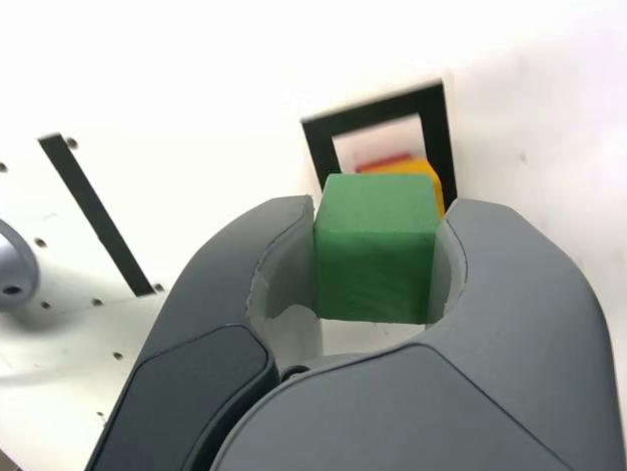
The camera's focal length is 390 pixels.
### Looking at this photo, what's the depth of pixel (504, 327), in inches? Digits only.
2.5

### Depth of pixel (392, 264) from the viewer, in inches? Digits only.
4.4

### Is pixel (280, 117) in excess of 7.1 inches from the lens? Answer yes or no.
Yes.

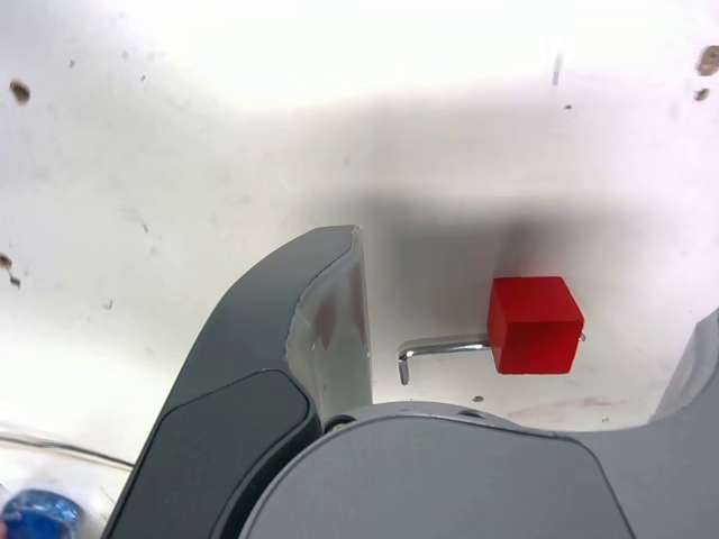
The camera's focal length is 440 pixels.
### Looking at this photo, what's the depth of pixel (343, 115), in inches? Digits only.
8.3

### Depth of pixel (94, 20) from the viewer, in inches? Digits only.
7.6

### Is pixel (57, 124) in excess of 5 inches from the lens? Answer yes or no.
Yes.

